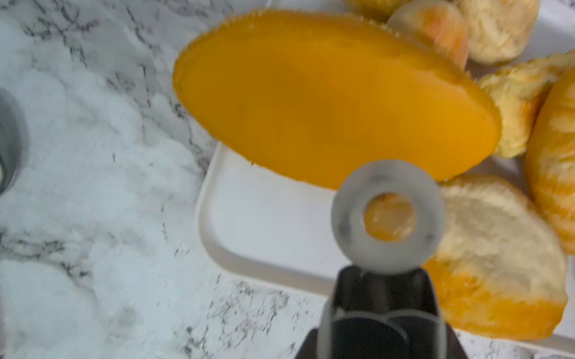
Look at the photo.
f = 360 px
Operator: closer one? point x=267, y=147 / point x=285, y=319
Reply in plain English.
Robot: Point x=267, y=147 sits closer.
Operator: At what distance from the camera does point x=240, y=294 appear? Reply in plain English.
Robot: 248 mm, roughly.
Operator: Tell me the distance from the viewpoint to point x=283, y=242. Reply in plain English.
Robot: The camera is 251 mm from point x=283, y=242.
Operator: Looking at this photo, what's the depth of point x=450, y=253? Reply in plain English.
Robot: 186 mm, roughly.
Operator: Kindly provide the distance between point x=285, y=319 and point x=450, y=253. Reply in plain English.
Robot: They're about 114 mm apart.
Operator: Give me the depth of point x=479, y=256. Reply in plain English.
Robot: Roughly 188 mm from the viewpoint.
